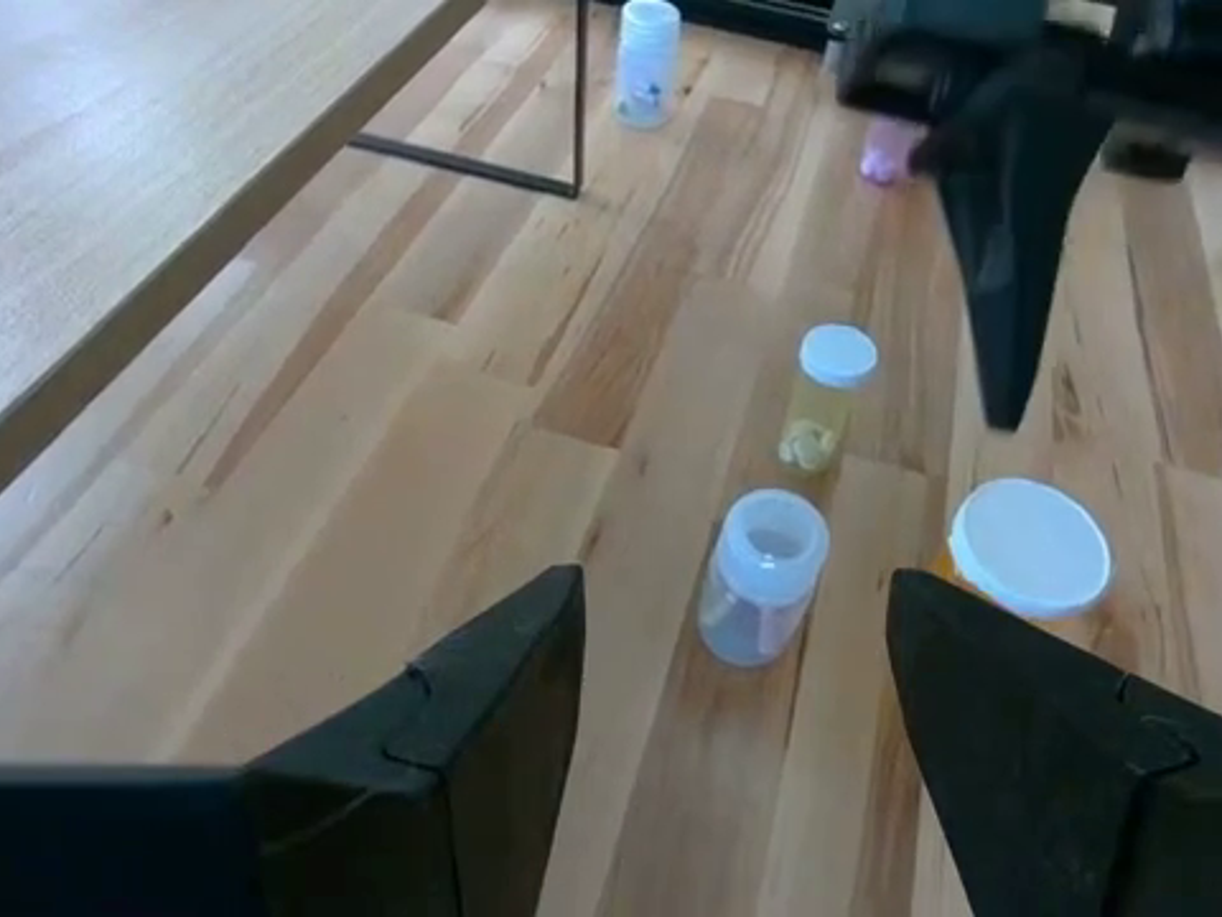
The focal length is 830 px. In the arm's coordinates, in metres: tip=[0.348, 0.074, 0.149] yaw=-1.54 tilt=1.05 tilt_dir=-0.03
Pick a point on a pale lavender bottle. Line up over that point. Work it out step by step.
Pale lavender bottle: pixel (762, 564)
Going straight down, the gripper lands at: (664, 898)
Error right in the image ≈ 0.024 m
Error up in the image ≈ 0.076 m
Image right, in the arm's axes = (cos(yaw), sin(yaw)) = (cos(-1.54), sin(-1.54)) = (0.031, -1.000)
Image up, in the arm's axes = (-sin(yaw), cos(yaw)) = (1.000, 0.031)
Move = error right * image right + error up * image up = 0.024 * (0.031, -1.000) + 0.076 * (1.000, 0.031) = (0.077, -0.022) m
Target = tip + move = (0.348, 0.074) + (0.077, -0.022) = (0.425, 0.052) m
Distance to move = sqrt(0.077^2 + (-0.022)^2) = 0.080 m
Lined up to begin with (within 0.02 m)? 0.080 >= 0.02, so no
